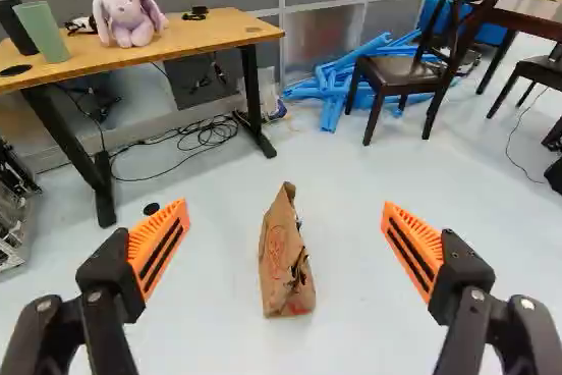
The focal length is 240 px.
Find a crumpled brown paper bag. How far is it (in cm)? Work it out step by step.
Position in the image: (287, 261)
Opposite edges: (275, 197), (291, 316)
Size in the image = sqrt((291 - 275)^2 + (316 - 197)^2) = 120 px
Real size ≈ 40.9 cm
Distance from the camera = focal length * real size / size in the image = 240 * 40.9 / 120 = 81.8 cm
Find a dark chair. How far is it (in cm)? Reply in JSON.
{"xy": [410, 72], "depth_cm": 143.2}
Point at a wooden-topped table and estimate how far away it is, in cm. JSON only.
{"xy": [199, 36], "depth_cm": 99.2}
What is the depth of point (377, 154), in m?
1.519
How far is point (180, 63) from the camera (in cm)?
145.7
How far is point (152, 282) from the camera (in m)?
0.130
